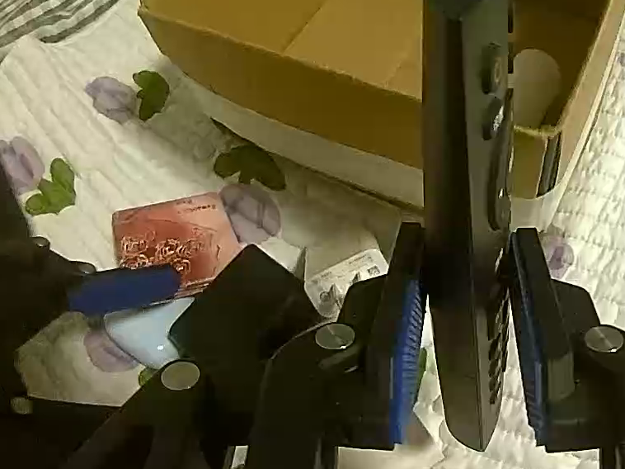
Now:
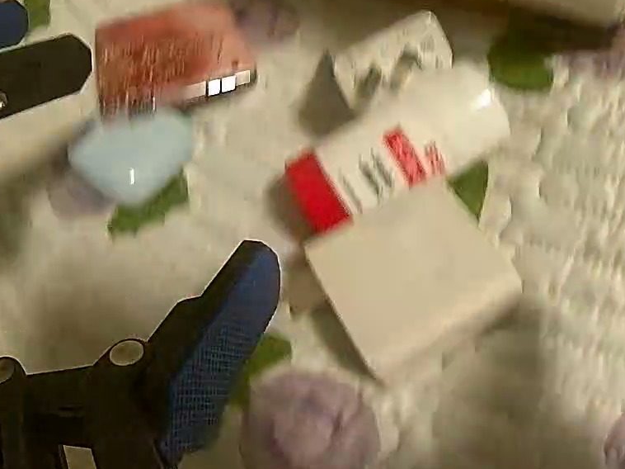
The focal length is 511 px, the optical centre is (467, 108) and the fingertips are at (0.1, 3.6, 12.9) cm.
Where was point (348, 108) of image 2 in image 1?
[318, 314]
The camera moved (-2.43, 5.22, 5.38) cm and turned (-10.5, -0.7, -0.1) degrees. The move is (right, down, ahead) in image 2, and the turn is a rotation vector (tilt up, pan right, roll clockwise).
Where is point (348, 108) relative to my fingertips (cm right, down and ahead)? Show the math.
In image 1: (318, 314)
Lens distortion: too large to triangulate
Depth by eye ~ 20.1 cm
Right of the camera = (x - centre x) * depth / focal length = (348 - 467) * 20.1 / 511 = -4.7 cm
Down from the camera = (y - centre y) * depth / focal length = (108 - 108) * 20.1 / 511 = 0.0 cm
Offset = (right, down, depth) - fingertips = (-4.7, 0.0, 20.1) - (0.1, 3.6, 12.9) = (-4.8, -3.6, 7.2) cm
Between the fingers? no
